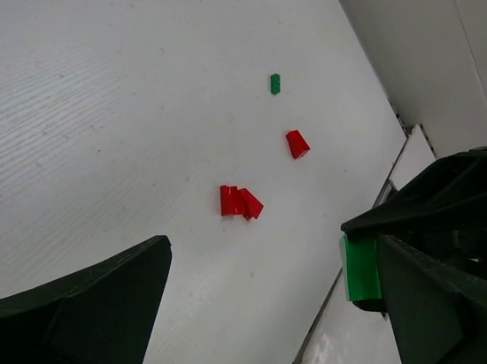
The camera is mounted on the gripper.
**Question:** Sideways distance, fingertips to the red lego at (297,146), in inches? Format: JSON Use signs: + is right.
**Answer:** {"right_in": 1.0}

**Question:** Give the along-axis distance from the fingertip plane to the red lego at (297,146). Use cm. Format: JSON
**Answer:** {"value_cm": 25.3}

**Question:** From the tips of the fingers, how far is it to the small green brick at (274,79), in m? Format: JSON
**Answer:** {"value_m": 0.333}

